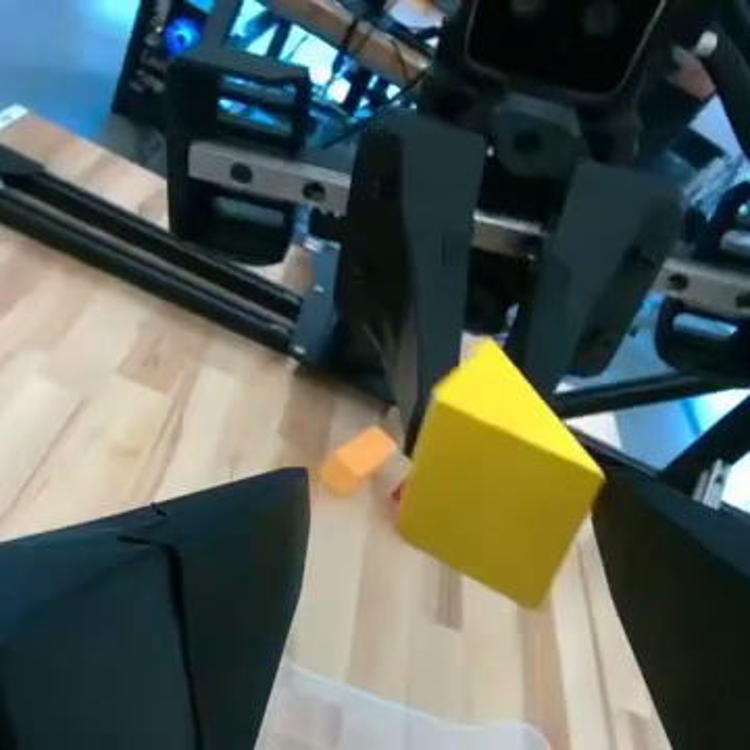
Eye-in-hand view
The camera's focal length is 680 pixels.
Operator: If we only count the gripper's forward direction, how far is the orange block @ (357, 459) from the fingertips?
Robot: 38.2 cm along the approach axis.
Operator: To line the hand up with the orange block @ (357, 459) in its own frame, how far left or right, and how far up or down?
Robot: Go 3.7 cm to the left and 18.3 cm down.
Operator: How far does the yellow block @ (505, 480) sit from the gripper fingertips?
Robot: It measures 0.9 cm.
